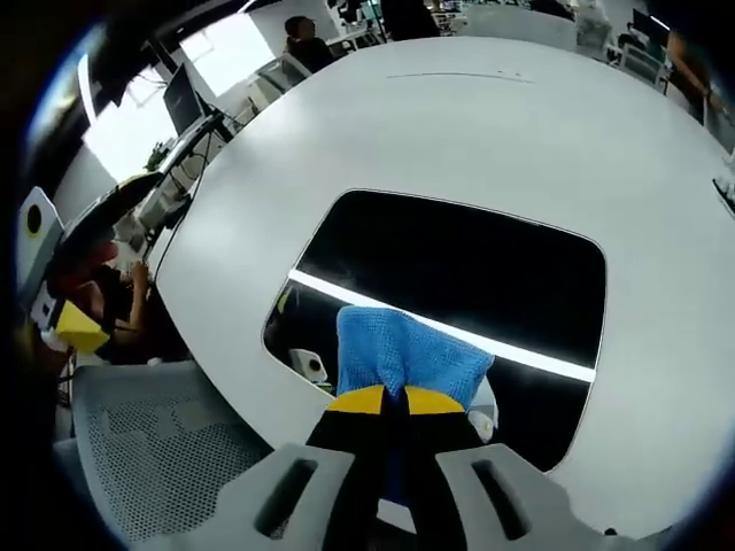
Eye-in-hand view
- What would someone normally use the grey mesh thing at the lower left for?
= Sitting on
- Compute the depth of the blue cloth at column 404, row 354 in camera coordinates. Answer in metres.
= 0.120
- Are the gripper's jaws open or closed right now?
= Closed, or nearly so
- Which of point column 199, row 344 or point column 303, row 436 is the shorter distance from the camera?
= point column 303, row 436
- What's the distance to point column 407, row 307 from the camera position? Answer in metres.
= 0.152
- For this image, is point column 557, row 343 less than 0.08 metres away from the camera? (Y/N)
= N.
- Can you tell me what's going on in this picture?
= A gripper with yellow-tipped fingers holds a blue cloth over a glossy black panel on a white table, in an office-like room with chairs and people around.
